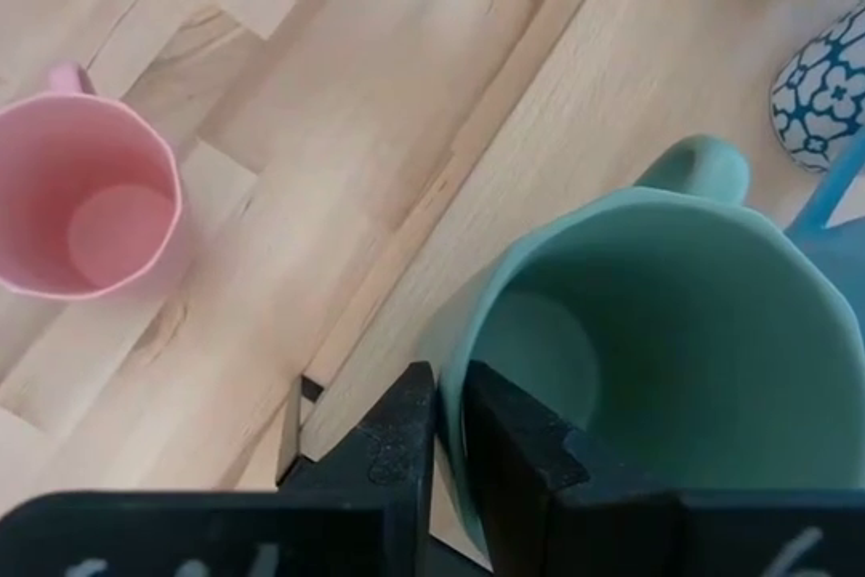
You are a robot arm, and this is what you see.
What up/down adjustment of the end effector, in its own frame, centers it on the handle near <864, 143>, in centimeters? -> 3.9 cm up.
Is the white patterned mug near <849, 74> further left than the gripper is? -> No.
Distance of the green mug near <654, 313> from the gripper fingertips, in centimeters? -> 6.8 cm.
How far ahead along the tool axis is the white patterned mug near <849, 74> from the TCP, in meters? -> 0.127 m.
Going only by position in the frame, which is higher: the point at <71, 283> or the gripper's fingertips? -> The point at <71, 283>.
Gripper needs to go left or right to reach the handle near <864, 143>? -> Right.
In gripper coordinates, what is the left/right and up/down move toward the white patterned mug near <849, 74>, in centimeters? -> 16.6 cm to the right, 6.3 cm up.
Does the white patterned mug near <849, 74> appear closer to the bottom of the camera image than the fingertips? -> No.
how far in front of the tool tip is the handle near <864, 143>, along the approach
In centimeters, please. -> 10.0 cm.
